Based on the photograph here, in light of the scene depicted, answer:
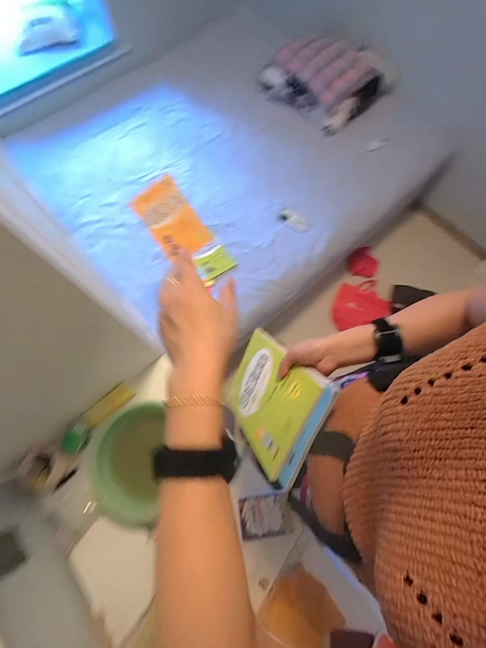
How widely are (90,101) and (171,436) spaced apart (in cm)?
200.3

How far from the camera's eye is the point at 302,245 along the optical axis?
5.052 ft

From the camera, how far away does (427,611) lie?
17.6 cm

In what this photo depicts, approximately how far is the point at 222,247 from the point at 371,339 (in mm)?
1081

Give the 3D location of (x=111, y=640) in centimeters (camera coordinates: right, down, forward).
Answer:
(-30.0, 72.4, 66.0)

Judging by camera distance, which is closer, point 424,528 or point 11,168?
point 424,528

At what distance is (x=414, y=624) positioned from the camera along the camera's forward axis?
7.00 inches

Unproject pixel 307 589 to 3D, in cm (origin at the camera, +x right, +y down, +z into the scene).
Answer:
(16.8, 69.4, 75.5)

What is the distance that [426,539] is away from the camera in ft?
0.649

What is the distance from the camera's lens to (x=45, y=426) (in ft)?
2.492

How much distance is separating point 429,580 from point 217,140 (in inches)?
69.21

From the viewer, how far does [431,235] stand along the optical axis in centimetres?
178.6

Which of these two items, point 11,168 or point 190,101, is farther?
point 11,168

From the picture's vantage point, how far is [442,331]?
0.395 meters

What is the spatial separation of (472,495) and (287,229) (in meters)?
1.406

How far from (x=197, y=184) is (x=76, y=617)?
69.90 inches

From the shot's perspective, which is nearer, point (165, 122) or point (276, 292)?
point (276, 292)

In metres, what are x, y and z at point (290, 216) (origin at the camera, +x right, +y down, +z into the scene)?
(0.237, -0.539, 1.452)

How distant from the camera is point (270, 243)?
1.438 meters

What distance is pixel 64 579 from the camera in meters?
0.702

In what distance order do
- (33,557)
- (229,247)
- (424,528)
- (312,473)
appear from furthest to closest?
(229,247) > (33,557) > (312,473) > (424,528)

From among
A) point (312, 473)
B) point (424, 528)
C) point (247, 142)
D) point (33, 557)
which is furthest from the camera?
point (247, 142)

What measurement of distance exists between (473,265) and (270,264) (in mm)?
1253
